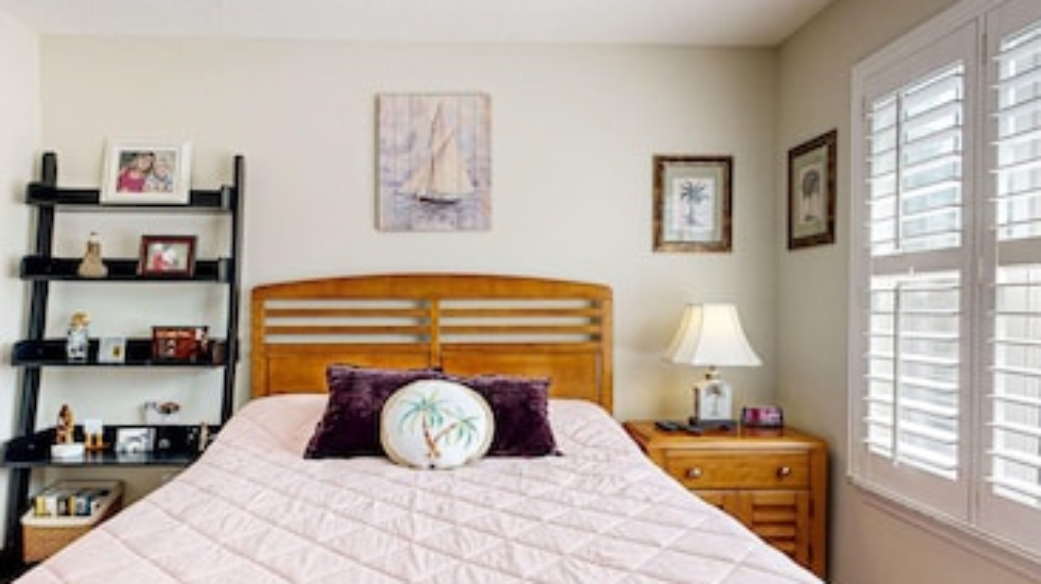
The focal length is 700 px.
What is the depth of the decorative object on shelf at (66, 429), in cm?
296.5
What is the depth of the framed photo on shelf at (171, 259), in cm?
309.0
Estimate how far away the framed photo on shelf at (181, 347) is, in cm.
304.7
